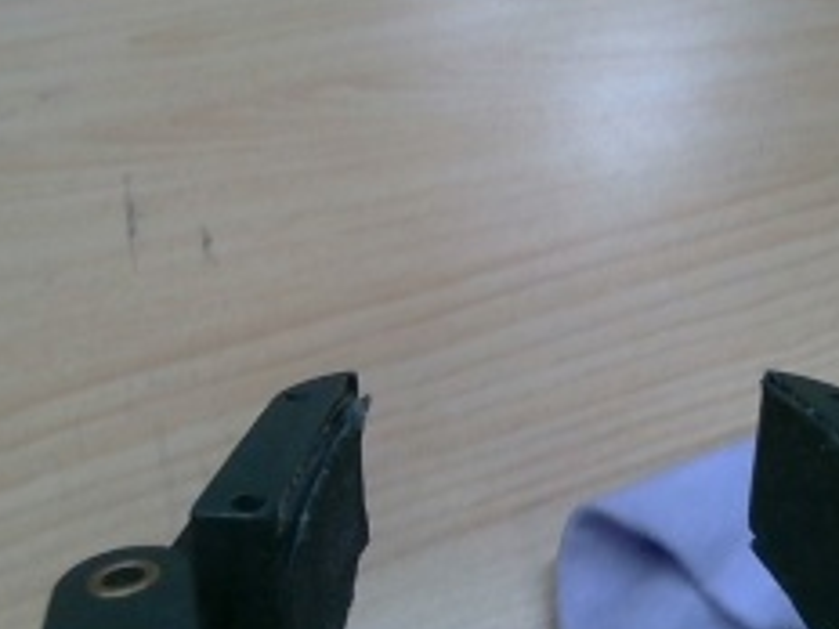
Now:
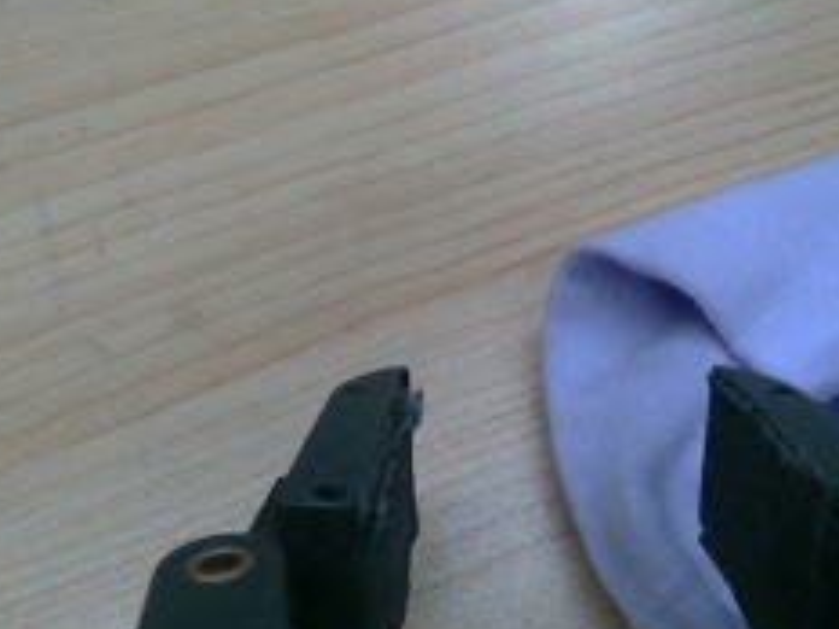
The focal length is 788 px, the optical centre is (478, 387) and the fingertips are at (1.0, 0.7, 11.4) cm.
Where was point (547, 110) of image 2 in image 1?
[563, 370]
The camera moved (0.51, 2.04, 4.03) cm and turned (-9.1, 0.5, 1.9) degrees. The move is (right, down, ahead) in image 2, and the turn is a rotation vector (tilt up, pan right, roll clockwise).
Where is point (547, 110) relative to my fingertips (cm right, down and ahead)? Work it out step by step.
Match in image 1: (563, 370)
Lens distortion: small
Corrected for the turn = (563, 370) rotated by (9.1, -0.5, -1.9) degrees = (555, 241)
Shift in y = 241 - 110 = 131 px
Pixels from centre = 241 - 387 = -146 px
Depth = (focal length * move down - pixels from centre * move ahead) / shift = (788 * 2.04 - (-146) * 4.03) / 131 = (1607.52 - (-588.38)) / 131 = 2195.9 / 131 = 16.8 cm
Right of the camera = (x - centre x) * depth / focal length = (547 - 478) * 16.8 / 788 = 1.5 cm
Down from the camera = (y - centre y) * depth / focal length = (110 - 387) * 16.8 / 788 = -5.9 cm
Offset = (right, down, depth) - fingertips = (1.5, -5.9, 16.8) - (1.0, 0.7, 11.4) = (0.5, -6.6, 5.4) cm
Is that point where the fingertips would close? no
